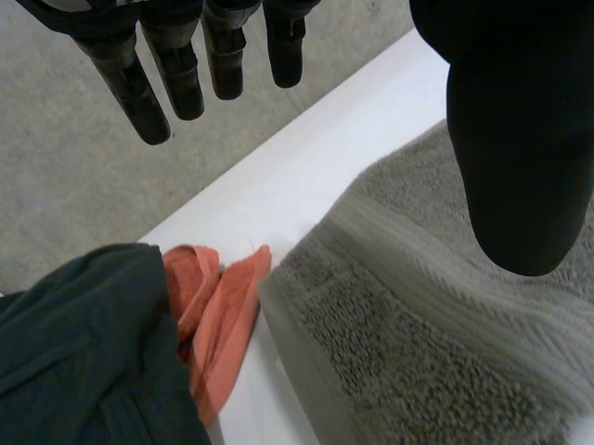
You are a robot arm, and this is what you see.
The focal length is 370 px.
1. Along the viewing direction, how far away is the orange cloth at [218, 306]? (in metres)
I'd estimate 0.27 metres.
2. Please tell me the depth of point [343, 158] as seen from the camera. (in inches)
Point [343, 158] sits about 16 inches away.
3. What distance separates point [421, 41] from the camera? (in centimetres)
It's 59 centimetres away.
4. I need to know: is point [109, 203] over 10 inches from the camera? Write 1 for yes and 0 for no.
1
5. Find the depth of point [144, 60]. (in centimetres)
54 centimetres from the camera.
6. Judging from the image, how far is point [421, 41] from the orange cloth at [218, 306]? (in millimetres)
Approximately 549 millimetres.
